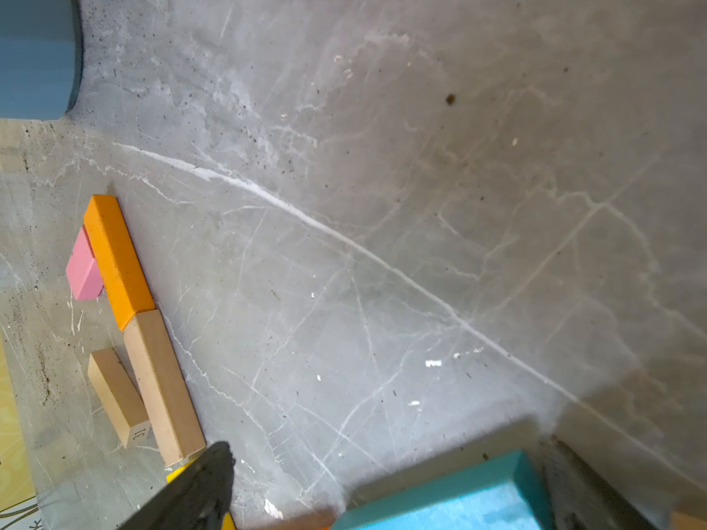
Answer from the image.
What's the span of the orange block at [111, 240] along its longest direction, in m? 0.089
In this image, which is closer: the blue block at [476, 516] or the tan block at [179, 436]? blue block
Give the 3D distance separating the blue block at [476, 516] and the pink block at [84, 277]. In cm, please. 31.1
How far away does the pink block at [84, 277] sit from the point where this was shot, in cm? 25.7
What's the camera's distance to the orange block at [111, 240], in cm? 22.6
